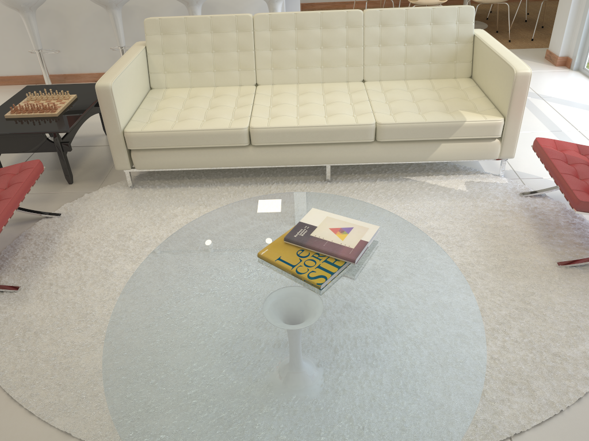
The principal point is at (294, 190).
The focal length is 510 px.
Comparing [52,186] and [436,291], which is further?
[52,186]

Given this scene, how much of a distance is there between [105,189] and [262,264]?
1.78m

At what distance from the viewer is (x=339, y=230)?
7.03ft

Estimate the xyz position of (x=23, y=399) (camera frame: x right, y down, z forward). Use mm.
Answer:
(-1066, 826, 2005)

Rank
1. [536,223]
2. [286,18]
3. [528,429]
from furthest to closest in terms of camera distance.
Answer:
1. [286,18]
2. [536,223]
3. [528,429]

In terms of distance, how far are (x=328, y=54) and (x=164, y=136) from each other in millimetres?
1340

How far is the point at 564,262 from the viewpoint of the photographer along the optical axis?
2.57 metres

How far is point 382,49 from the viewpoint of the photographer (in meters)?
3.66

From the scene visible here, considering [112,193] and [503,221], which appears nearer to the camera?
[503,221]

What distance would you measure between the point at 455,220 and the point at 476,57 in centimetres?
133

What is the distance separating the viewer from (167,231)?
2.95m

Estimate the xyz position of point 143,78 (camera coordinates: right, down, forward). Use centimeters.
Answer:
(-107, -79, 361)

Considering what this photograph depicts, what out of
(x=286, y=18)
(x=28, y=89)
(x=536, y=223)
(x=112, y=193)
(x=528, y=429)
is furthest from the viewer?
(x=28, y=89)

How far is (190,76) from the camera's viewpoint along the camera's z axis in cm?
373

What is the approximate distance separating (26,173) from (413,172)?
7.76 feet

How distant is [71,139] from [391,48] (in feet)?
7.67

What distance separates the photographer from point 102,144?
4015 mm

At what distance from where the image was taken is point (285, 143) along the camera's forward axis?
125 inches

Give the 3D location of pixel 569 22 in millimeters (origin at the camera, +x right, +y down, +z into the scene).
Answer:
(2685, -1649, 4978)

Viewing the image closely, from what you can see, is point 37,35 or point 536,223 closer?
point 536,223

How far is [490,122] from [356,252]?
1580 millimetres

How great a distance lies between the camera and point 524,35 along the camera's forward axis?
6.22m

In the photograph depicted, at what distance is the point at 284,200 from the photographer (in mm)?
2462
